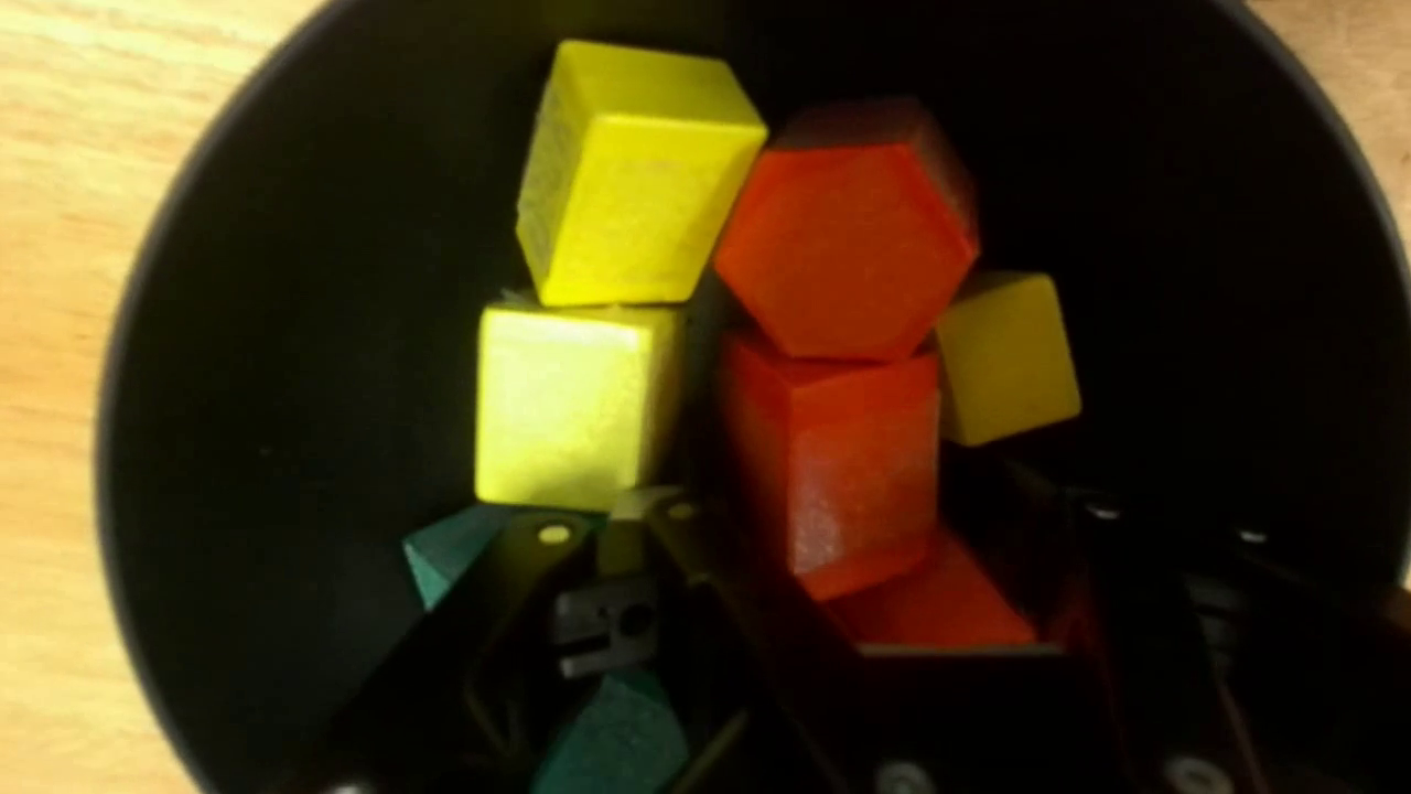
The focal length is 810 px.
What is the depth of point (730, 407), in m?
0.147
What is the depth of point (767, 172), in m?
0.118
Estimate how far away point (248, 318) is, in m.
0.113
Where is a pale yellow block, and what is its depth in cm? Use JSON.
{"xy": [580, 365], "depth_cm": 13.1}
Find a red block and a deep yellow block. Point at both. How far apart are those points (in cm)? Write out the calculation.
Red block: at (850, 240), depth ~ 12.1 cm
Deep yellow block: at (648, 130), depth ~ 11.0 cm
Offset in the image plane ~ 3.2 cm
Depth offset = 12.1 - 11.0 = 1.1 cm
Total distance = sqrt(offset in the image plane**2 + depth offset**2) = sqrt(3.2**2 + 1.1**2) = 3.4 cm
